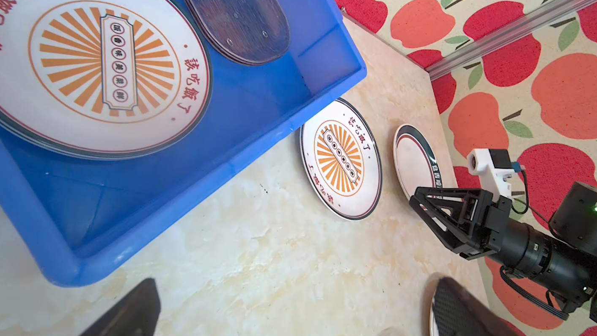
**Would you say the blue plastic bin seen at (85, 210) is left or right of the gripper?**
left

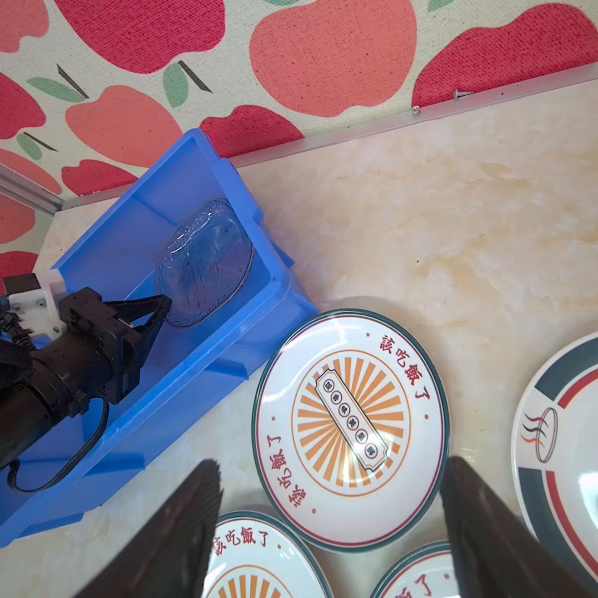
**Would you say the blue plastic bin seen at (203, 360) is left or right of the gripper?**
left

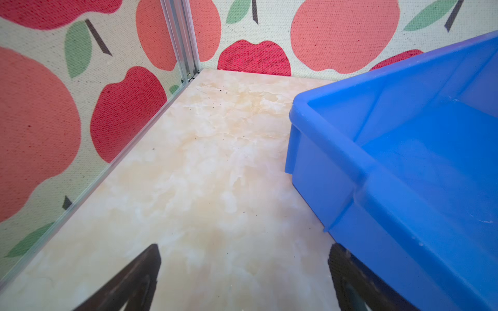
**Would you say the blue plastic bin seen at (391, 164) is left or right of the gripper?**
right

